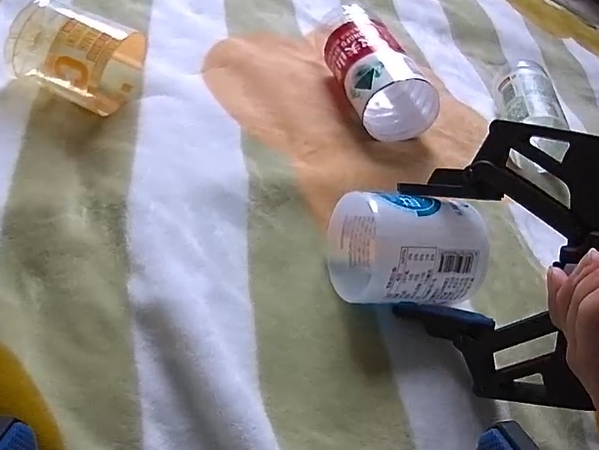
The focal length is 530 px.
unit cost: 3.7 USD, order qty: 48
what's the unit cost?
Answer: The unit cost is 3.7 USD.
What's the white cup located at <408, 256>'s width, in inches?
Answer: 2.1
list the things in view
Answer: plastic containers, striped blanket, black gripper, part of a hand
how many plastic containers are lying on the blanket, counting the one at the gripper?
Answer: There are four.
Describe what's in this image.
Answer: A black two-jawed gripper is closing around a translucent printed plastic container on a striped blanket, with more cut-off-looking plastic containers lying behind it and part of a hand at the right edge.
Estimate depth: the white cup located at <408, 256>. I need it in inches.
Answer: 9.6
